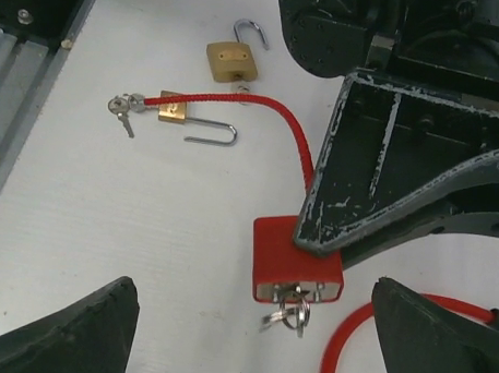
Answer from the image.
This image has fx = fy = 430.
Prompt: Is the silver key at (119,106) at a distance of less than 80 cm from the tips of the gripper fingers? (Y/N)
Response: Y

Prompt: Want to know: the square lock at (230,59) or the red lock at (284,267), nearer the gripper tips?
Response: the red lock

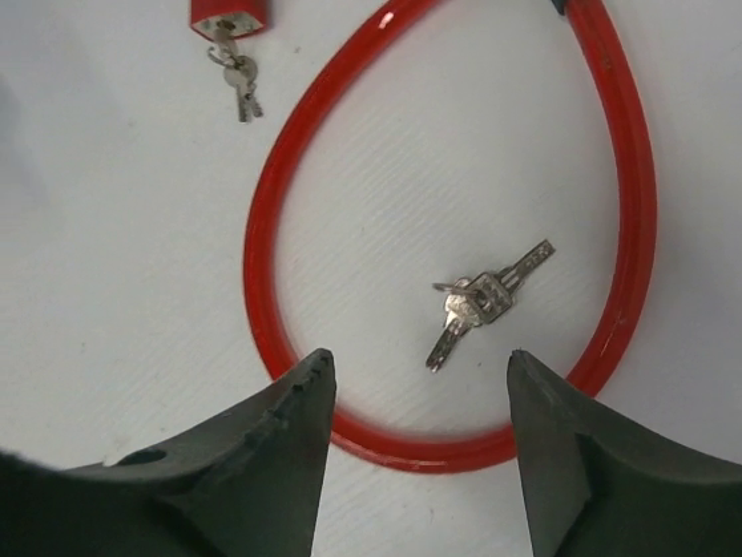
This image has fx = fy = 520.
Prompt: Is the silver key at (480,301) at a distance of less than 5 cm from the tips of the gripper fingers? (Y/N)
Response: N

